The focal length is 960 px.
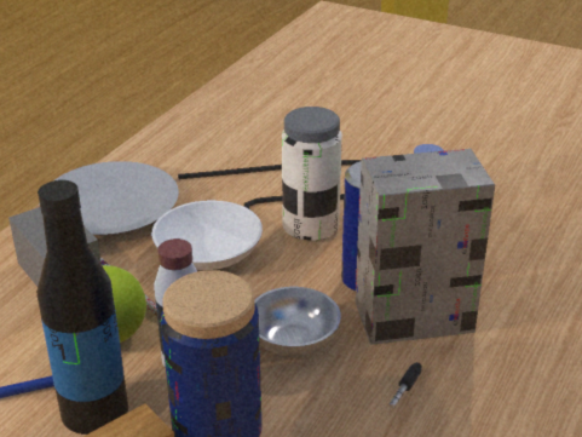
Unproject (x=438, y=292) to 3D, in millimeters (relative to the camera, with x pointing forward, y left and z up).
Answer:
(903, -139, -70)

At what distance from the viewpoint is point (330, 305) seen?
933 mm

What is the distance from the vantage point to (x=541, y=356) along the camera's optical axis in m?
0.911

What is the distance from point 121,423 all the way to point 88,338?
77 mm

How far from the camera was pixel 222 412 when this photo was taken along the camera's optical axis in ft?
2.511

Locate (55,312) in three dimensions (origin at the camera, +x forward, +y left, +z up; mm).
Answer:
(757, 187, -75)

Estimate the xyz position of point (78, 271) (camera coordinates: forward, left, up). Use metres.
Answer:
(0.748, 0.166, -0.042)

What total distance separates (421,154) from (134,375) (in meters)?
0.337

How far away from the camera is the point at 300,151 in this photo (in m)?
1.006

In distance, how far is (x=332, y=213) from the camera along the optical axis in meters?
1.057

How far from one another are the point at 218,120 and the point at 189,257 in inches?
20.03

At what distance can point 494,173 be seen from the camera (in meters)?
1.196

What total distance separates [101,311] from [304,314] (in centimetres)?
24.8

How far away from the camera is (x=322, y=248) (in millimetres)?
1062

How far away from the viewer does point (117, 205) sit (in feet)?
3.709

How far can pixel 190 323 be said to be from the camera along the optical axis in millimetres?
721
